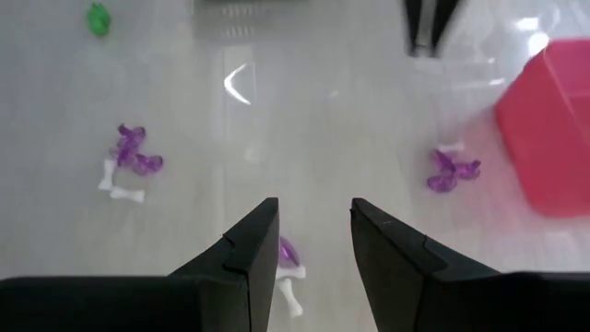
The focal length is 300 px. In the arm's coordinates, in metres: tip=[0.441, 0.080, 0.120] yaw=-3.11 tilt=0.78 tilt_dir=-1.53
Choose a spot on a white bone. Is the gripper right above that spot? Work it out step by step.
White bone: pixel (286, 286)
Spot straight below the gripper: (309, 256)
Error right in the image ≈ -0.016 m
Error up in the image ≈ -0.021 m
Image right, in the arm's axes = (cos(yaw), sin(yaw)) = (cos(-3.11), sin(-3.11)) = (-1.000, -0.032)
Image up, in the arm's axes = (-sin(yaw), cos(yaw)) = (0.032, -1.000)
Move = error right × image right + error up × image up = -0.016 × (-1.000, -0.032) + (-0.021) × (0.032, -1.000) = (0.015, 0.022) m
Target = tip + move = (0.441, 0.080) + (0.015, 0.022) = (0.456, 0.102) m
Distance to move = √(0.015² + 0.022²) = 0.027 m
Lined up (within 0.02 m)? 0.027 ≥ 0.02, so no
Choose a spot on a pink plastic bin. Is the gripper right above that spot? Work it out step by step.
Pink plastic bin: pixel (544, 104)
Spot straight below the gripper: (309, 256)
Error right in the image ≈ 0.168 m
Error up in the image ≈ 0.099 m
Image right, in the arm's axes = (cos(yaw), sin(yaw)) = (cos(-3.11), sin(-3.11)) = (-1.000, -0.032)
Image up, in the arm's axes = (-sin(yaw), cos(yaw)) = (0.032, -1.000)
Move = error right × image right + error up × image up = 0.168 × (-1.000, -0.032) + 0.099 × (0.032, -1.000) = (-0.165, -0.104) m
Target = tip + move = (0.441, 0.080) + (-0.165, -0.104) = (0.276, -0.024) m
Distance to move = √((-0.165)² + (-0.104)²) = 0.195 m
Lined up (within 0.02 m)? 0.195 ≥ 0.02, so no
